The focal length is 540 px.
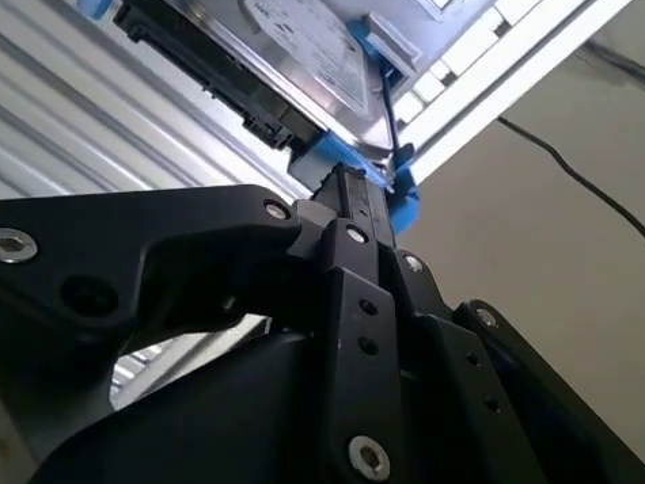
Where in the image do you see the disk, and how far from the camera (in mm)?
(288, 30), 193 mm

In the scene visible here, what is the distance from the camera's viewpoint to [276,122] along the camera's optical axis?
6.47 inches

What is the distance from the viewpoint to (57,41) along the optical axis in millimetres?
304

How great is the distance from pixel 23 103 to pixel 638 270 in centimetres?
148.6

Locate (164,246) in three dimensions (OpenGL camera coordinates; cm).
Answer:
(-2.6, -0.1, -8.9)

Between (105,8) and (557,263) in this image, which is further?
(557,263)

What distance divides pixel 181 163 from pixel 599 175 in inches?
46.24

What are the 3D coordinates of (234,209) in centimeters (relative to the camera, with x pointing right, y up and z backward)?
(-1.7, 0.6, -10.5)

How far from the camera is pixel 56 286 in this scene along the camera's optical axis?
0.070 meters

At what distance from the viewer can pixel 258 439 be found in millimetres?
71

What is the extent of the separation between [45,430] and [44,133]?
0.319 metres

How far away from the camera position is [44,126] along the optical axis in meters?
0.334

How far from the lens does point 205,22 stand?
5.84 inches

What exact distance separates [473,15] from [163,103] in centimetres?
18.7

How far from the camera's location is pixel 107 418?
6.6cm

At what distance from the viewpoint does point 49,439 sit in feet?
0.213

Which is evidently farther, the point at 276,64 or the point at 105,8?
the point at 276,64

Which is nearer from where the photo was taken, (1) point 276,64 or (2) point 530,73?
(1) point 276,64
